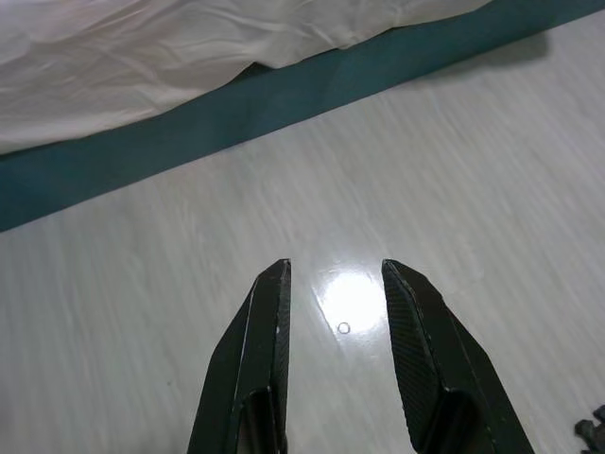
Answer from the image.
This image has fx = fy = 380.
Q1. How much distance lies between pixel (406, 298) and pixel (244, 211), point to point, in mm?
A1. Just about 765 mm.

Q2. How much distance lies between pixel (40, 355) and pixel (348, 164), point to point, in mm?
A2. Just about 729 mm.

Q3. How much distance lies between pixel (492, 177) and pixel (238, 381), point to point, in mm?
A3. Just about 957 mm.

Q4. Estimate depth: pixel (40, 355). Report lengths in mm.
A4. About 719 mm from the camera.

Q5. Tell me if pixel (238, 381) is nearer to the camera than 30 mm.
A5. No.

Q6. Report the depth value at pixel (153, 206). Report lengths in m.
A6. About 0.830 m.

